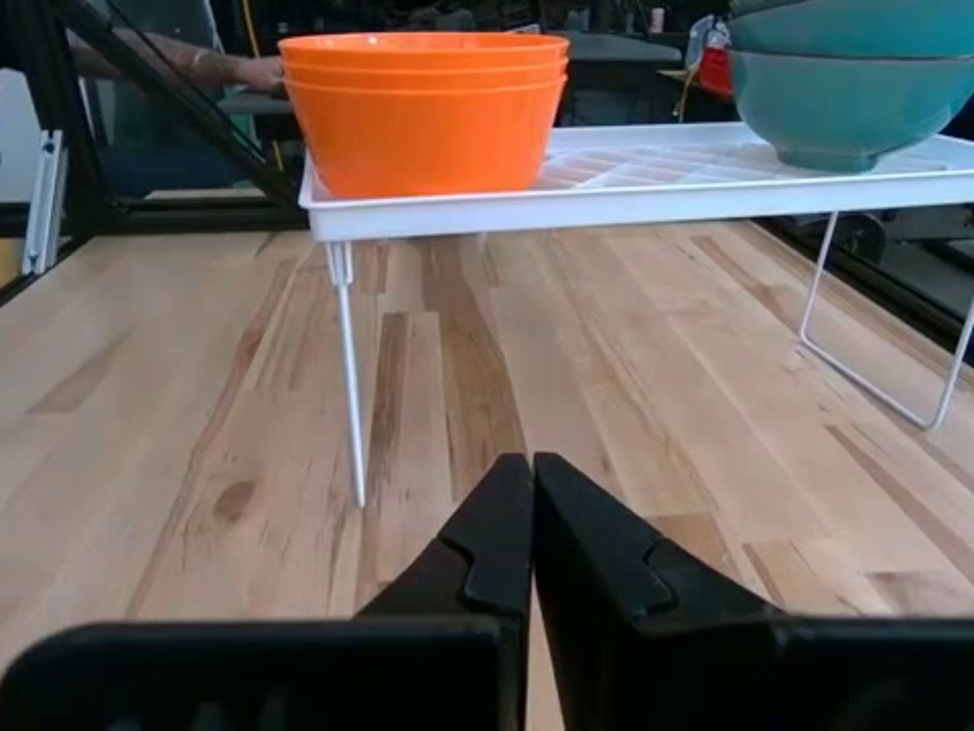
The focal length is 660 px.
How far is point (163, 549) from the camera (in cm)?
30.4
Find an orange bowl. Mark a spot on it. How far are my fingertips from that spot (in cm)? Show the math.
Where the fingertips would meet: pixel (536, 481), depth ≈ 10.9 cm
Orange bowl: pixel (400, 143), depth ≈ 25.9 cm
Forward = object depth − fingertip depth = 25.9 − 10.9 = 15.0 cm
Right of the fingertips ≈ -3.9 cm
Down from the fingertips ≈ -10.8 cm
Distance = √(forward² + right² + down²) = √(15.0² + (-3.9)² + (-10.8)²) = 18.9 cm
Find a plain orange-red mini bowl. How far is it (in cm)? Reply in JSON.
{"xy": [372, 80], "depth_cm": 24.4}
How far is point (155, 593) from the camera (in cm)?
28.1
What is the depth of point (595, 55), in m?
1.133
